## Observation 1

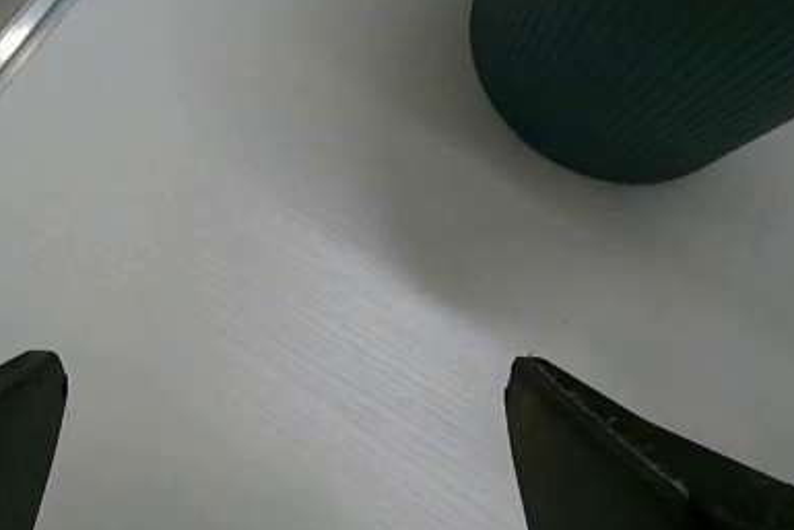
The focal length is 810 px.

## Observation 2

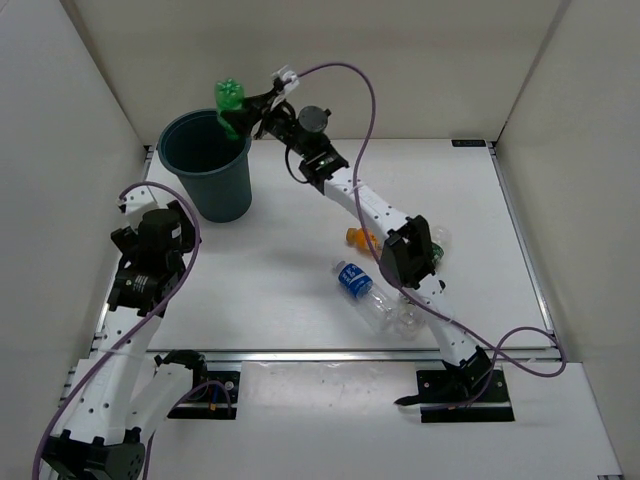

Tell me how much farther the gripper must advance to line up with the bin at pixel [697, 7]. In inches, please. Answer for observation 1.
6.1 in
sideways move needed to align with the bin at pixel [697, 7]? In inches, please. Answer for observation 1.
right: 5.2 in
